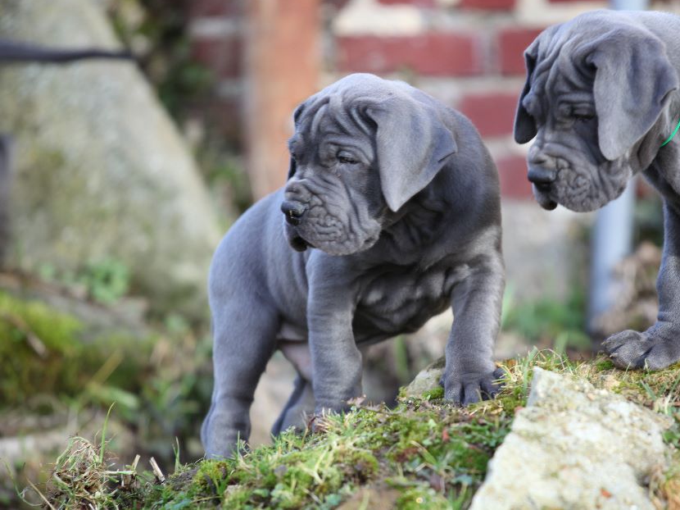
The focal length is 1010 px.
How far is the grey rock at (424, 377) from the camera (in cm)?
402.0
